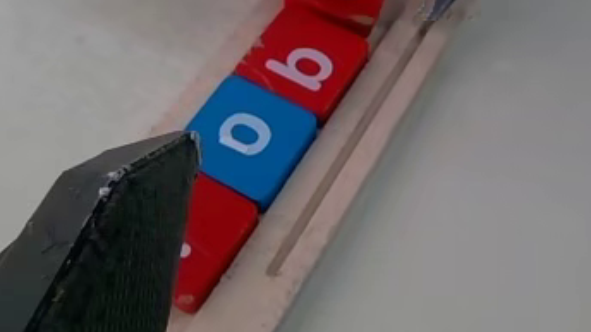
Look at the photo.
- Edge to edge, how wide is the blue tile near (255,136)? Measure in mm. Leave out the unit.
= 32
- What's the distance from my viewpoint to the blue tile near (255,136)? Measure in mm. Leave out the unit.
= 192
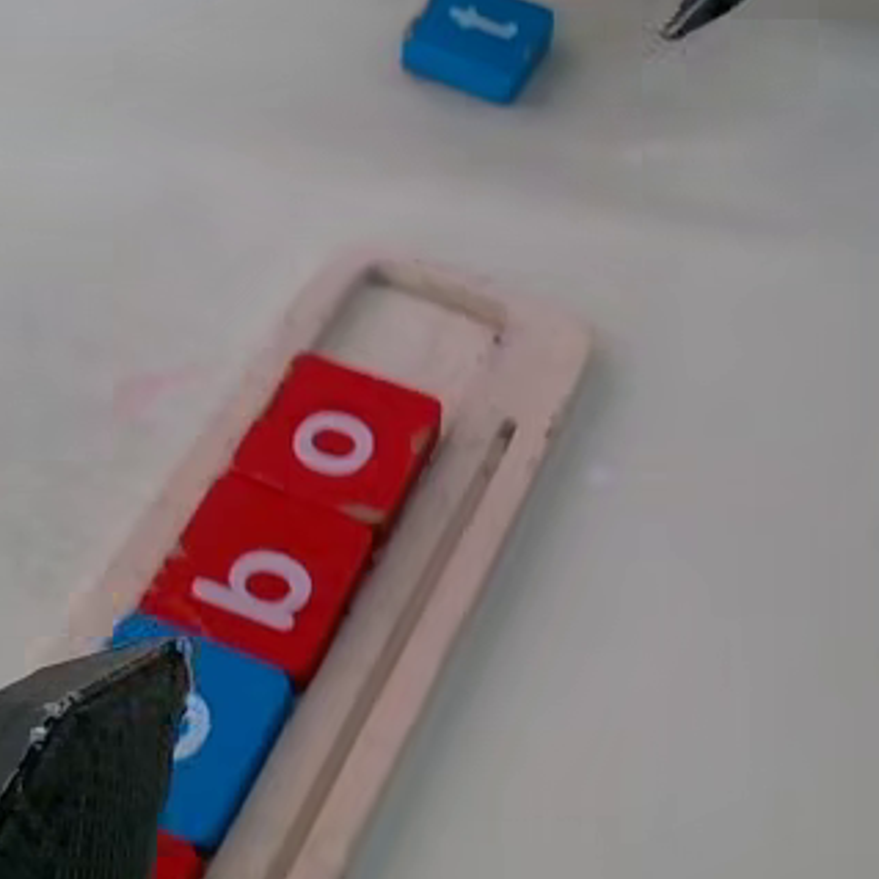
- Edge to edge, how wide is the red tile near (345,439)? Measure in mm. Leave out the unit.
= 31
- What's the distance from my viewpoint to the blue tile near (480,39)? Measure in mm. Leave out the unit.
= 263
